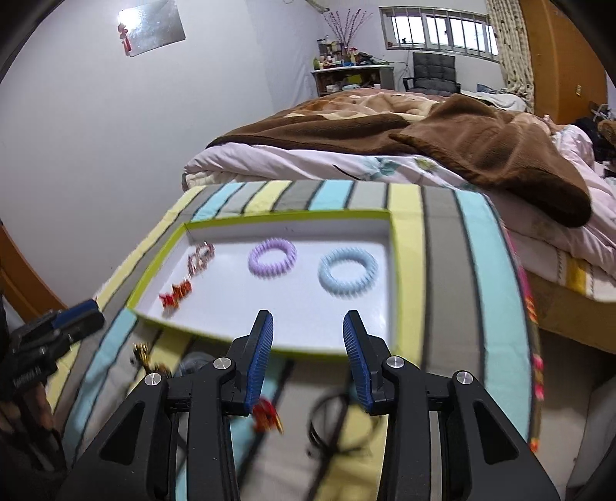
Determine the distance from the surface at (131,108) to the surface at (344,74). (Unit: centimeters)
205.3 centimetres
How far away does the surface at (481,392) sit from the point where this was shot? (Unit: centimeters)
5.3 centimetres
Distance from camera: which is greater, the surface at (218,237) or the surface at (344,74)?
The surface at (344,74)
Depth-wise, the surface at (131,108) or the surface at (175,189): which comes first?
The surface at (131,108)
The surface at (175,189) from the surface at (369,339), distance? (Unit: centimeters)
148.1 centimetres
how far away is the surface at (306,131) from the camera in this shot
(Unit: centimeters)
65.1 centimetres
